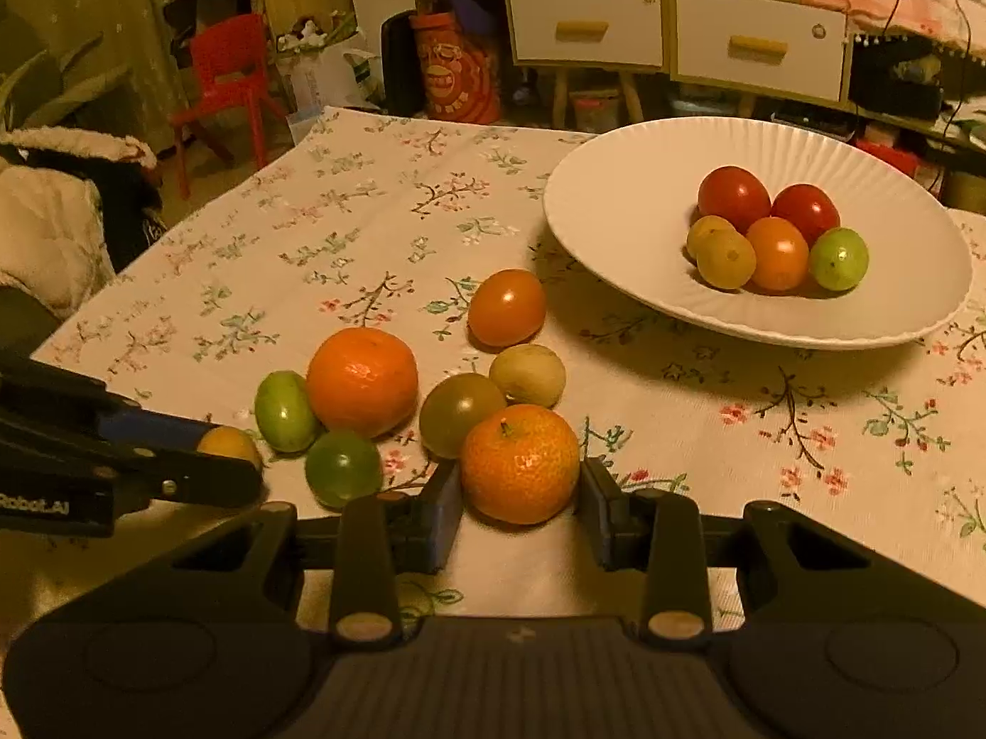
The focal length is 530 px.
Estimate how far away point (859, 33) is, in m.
0.72
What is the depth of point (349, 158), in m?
0.41
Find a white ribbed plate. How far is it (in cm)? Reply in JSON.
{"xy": [620, 199], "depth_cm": 25.6}
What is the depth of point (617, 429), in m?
0.18
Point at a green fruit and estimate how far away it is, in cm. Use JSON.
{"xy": [284, 417], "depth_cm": 18.1}
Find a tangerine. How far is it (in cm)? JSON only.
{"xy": [364, 372], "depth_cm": 17.6}
